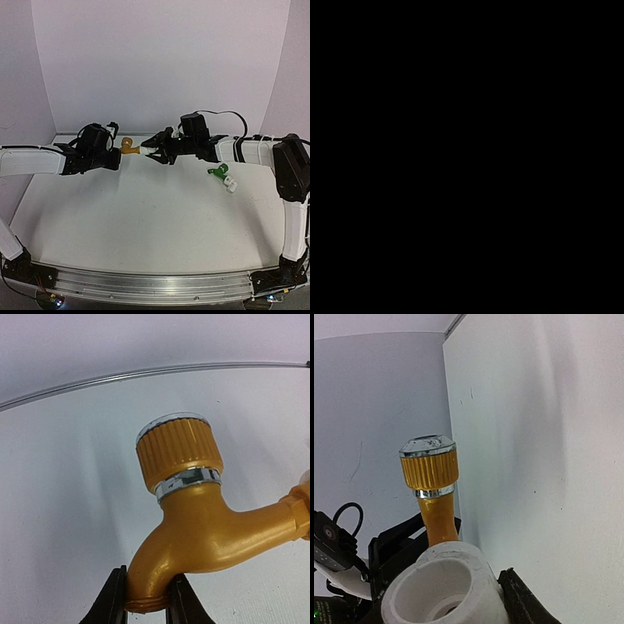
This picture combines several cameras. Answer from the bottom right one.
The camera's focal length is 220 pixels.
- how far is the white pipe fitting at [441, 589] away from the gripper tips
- About 1.0 centimeters straight-line.
